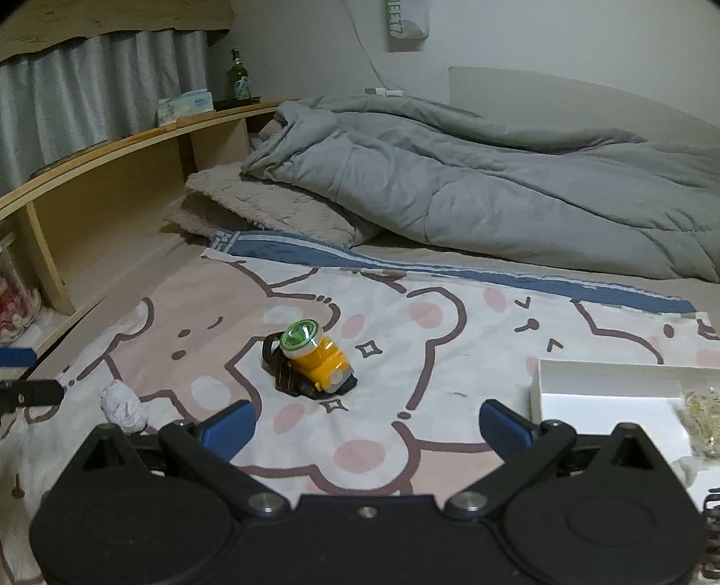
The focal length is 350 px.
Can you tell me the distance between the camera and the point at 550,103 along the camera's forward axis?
86.7 cm

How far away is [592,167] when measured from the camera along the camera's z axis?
2.105 ft

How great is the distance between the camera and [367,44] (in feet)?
3.25

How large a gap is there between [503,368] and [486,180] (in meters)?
0.46

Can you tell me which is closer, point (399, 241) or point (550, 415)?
point (550, 415)

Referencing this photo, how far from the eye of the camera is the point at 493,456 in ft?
0.94

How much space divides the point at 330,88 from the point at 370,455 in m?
1.23

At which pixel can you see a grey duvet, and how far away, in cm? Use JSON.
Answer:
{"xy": [479, 189], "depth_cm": 66.5}

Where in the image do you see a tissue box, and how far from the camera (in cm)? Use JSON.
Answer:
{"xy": [185, 105], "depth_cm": 83.2}

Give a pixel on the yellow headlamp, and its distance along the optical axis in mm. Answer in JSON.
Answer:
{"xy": [316, 359], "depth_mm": 380}

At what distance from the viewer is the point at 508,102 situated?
928 millimetres

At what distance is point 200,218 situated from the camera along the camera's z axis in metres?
0.76

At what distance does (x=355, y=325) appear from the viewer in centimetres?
48.4

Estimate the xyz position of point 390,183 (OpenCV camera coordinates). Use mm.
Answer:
(60, -218, 669)

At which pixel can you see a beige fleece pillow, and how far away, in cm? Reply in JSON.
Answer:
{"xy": [265, 212], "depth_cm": 67.3}

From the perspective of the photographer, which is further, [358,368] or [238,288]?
[238,288]

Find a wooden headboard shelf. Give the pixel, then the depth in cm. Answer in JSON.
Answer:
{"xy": [107, 179], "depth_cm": 74.8}

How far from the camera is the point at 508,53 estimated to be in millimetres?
851

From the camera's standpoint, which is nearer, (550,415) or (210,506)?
(210,506)

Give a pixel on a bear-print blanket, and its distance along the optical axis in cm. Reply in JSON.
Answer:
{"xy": [409, 347], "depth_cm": 43.5}

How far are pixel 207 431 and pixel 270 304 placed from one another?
46.4 centimetres

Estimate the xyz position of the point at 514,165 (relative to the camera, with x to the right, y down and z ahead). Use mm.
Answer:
(343, -292, 686)

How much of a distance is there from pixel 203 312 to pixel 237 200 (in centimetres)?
27.3
